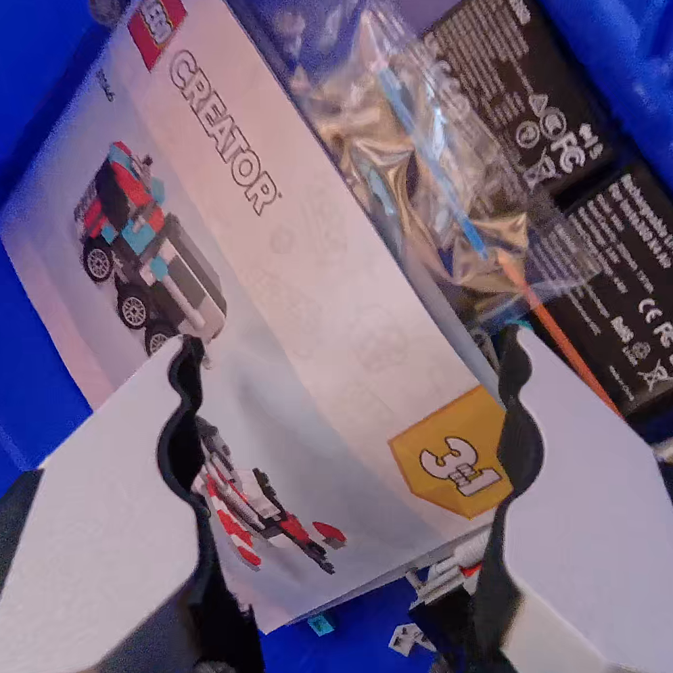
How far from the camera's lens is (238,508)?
0.170 m

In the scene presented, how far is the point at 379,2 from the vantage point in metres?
0.146

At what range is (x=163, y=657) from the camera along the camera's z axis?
65mm

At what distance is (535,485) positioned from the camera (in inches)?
3.24

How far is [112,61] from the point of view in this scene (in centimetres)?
17.9

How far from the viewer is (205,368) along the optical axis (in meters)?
0.170

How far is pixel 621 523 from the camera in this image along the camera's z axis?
0.245 ft

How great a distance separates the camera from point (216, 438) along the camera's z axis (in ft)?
0.557

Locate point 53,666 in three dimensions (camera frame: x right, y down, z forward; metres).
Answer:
(-0.032, 0.038, 0.059)

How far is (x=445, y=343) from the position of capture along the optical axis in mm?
132

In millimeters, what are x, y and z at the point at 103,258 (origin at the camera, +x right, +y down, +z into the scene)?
(-78, -23, 189)

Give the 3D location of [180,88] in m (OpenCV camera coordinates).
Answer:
(-0.043, -0.068, 0.164)
